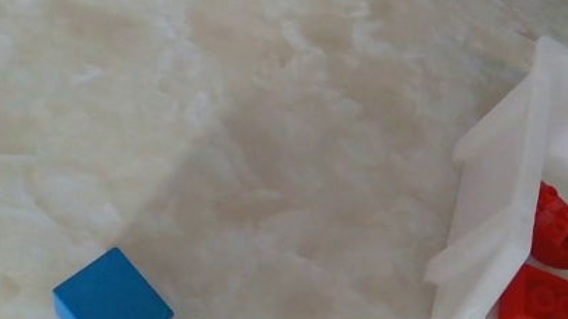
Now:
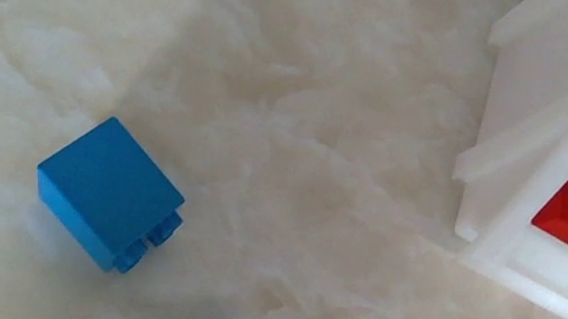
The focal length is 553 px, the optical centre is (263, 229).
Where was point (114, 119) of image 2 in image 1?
[116, 248]
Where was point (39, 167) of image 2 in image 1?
[54, 290]
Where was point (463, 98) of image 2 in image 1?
[433, 209]
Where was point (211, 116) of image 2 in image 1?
[204, 239]
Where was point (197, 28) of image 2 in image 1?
[192, 165]
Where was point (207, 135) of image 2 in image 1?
[200, 254]
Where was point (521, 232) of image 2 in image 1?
out of view
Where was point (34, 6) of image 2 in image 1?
[58, 157]
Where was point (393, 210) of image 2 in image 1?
[370, 313]
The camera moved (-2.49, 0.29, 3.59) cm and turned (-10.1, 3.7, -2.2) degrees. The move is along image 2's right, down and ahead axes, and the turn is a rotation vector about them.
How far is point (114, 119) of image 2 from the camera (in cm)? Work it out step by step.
Match in image 1: (116, 248)
Lens distortion: small
With the camera's turn undone = (116, 248) rotated by (10.1, -3.7, 2.2) degrees = (76, 143)
Disparity in x = 76 - 114 = -38 px
Pixels from centre = 76 - 263 = -187 px
Depth = (focal length * move right - pixels from centre * move ahead) / disparity = (553 * (-2.49) - (-187) * 3.59) / (-38) = (-1376.97 - (-671.33)) / (-38) = -705.64 / (-38) = 18.6 cm
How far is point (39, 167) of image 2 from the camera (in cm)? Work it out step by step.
Match in image 1: (54, 290)
Lens distortion: small
With the camera's turn undone = (54, 290) rotated by (10.1, -3.7, 2.2) degrees = (12, 184)
Disparity in x = 12 - 39 = -27 px
Pixels from centre = 12 - 263 = -251 px
Depth = (focal length * move right - pixels from centre * move ahead) / disparity = (553 * (-2.49) - (-251) * 3.59) / (-27) = (-1376.97 - (-901.09)) / (-27) = -475.88 / (-27) = 17.6 cm
